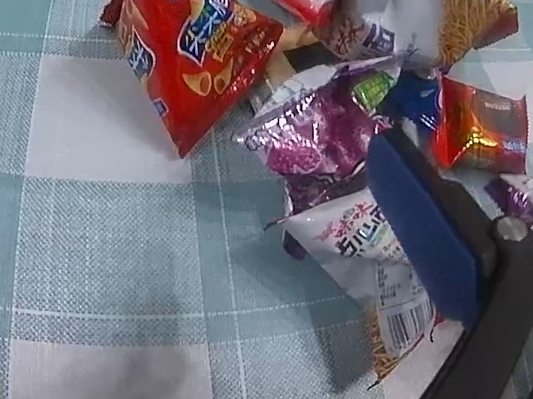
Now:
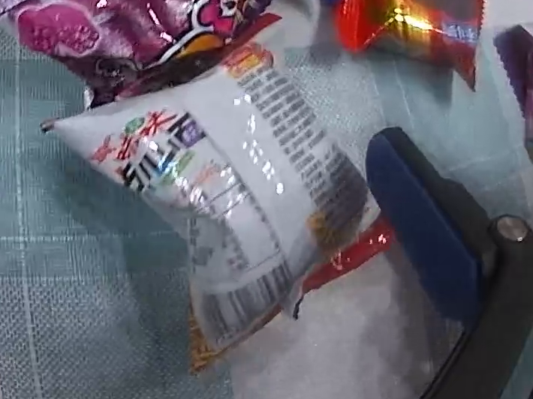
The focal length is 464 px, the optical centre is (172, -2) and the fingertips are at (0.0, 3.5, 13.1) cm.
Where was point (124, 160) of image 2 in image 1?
[341, 236]
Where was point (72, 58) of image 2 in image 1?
[298, 175]
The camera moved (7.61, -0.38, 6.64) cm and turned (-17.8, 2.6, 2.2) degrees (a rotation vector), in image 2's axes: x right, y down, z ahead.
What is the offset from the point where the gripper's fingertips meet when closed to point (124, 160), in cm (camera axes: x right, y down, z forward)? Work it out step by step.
Match in image 1: (341, 236)
Lens distortion: too large to triangulate
Depth: about 11.1 cm
Right of the camera: about -1.2 cm
Down from the camera: about 4.1 cm
From the fingertips = (right, down, depth) - fingertips = (-1.2, 4.1, 11.1) - (0.0, 3.5, 13.1) = (-1.2, 0.6, -2.0) cm
Would closing now pinch that exact spot? yes
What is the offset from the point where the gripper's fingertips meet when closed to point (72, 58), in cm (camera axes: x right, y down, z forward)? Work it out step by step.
Match in image 1: (298, 175)
Lens distortion: too large to triangulate
Depth: about 12.3 cm
Right of the camera = (x - centre x) * depth / focal length = (72 - 172) * 12.3 / 464 = -2.7 cm
Down from the camera = (y - centre y) * depth / focal length = (58 - (-2)) * 12.3 / 464 = 1.6 cm
From the fingertips = (right, down, depth) - fingertips = (-2.7, 1.6, 12.3) - (0.0, 3.5, 13.1) = (-2.7, -1.9, -0.8) cm
Would closing now pinch that exact spot? no
